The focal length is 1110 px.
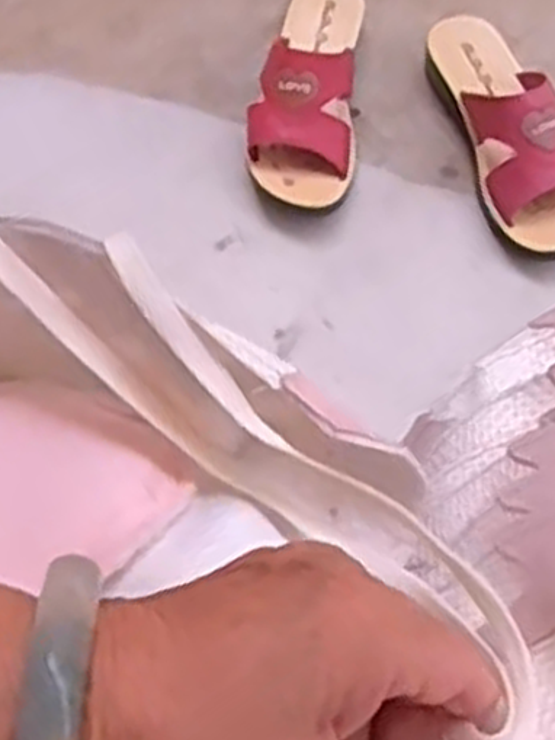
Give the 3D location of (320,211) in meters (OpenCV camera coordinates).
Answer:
(0.034, -0.126, 0.877)

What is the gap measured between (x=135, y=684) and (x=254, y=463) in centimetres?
12.1

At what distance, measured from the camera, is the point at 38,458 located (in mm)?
346

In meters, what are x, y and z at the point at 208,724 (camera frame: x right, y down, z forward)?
(-0.014, 0.073, 0.236)

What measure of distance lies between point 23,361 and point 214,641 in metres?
0.154

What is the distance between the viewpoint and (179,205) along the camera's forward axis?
0.892m

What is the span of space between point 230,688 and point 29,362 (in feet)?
0.530

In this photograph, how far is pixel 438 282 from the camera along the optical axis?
846 mm

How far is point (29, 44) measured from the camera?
0.961 meters

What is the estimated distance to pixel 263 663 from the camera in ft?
0.803

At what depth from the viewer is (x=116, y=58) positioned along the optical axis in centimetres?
94.3

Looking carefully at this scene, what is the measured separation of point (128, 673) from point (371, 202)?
2.256ft

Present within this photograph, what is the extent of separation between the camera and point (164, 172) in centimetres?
90.1

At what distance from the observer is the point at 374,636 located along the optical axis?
25.4 cm

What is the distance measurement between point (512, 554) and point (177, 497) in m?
0.100

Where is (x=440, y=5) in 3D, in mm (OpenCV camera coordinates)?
(143, -319, 958)

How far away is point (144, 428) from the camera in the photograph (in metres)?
0.351
